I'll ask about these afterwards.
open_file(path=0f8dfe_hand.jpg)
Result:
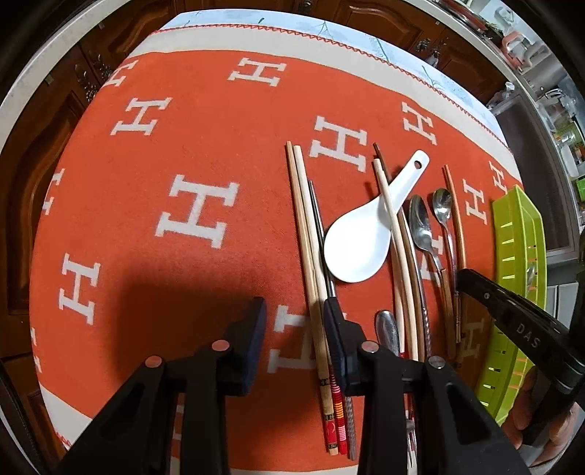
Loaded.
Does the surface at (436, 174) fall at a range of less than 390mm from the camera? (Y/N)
Y
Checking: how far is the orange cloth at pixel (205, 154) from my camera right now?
approximately 139mm
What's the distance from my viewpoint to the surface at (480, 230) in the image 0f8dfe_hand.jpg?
approximately 179mm
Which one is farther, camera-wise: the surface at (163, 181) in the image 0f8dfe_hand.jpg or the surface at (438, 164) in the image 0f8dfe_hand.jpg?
the surface at (438, 164) in the image 0f8dfe_hand.jpg
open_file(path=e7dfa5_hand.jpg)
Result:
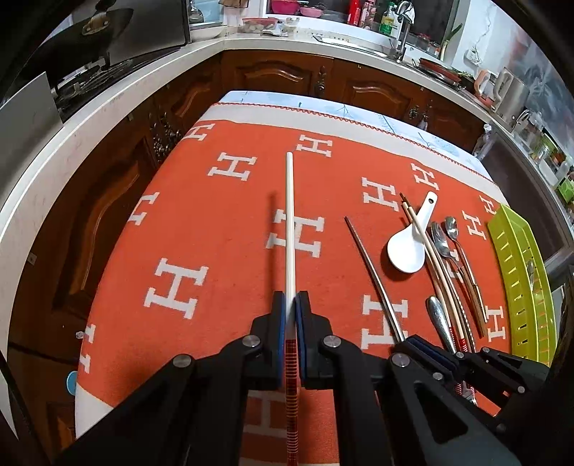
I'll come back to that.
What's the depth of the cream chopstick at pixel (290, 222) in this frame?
approximately 152mm
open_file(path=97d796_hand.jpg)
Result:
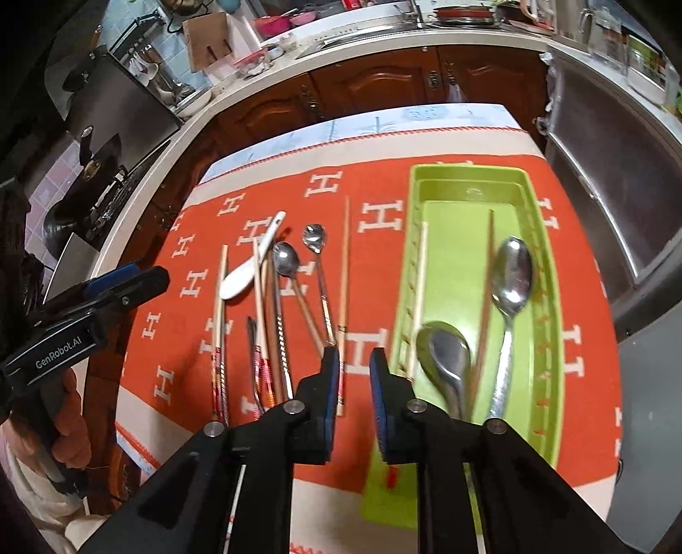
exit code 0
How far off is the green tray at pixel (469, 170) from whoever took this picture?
approximately 216mm
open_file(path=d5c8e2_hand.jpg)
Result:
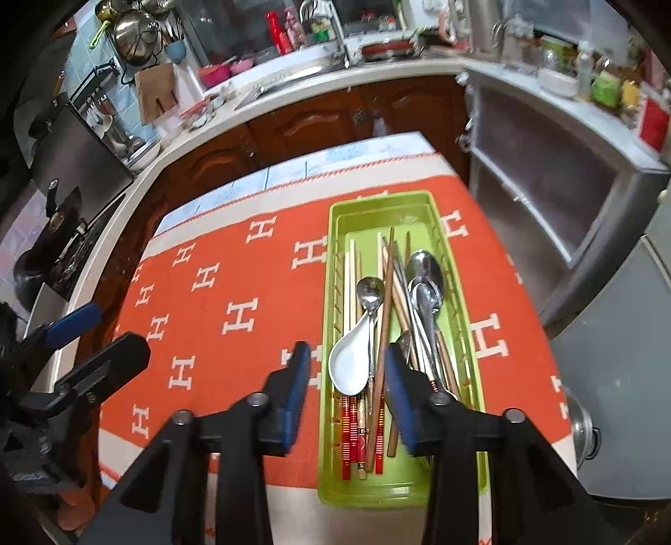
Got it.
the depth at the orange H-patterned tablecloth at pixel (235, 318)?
approximately 292mm
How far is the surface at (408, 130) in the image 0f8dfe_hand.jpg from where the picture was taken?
approximately 179mm
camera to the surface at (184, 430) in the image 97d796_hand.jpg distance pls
approximately 227mm
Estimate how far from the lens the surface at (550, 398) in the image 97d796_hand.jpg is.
approximately 123mm
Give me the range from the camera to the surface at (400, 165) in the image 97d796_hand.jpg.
approximately 304mm
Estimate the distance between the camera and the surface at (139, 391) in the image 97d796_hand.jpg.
approximately 273mm
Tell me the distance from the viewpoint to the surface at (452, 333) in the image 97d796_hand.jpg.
approximately 180mm
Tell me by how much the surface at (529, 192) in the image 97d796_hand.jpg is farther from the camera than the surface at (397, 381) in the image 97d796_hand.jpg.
approximately 88mm
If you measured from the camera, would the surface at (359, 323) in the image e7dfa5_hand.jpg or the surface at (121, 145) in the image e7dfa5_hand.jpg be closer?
the surface at (359, 323) in the image e7dfa5_hand.jpg
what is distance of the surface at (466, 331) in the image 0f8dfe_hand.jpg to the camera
approximately 156mm
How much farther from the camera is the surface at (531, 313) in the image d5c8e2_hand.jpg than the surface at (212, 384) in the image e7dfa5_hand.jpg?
152mm
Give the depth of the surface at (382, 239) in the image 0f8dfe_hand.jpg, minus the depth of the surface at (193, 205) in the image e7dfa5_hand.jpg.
-59mm
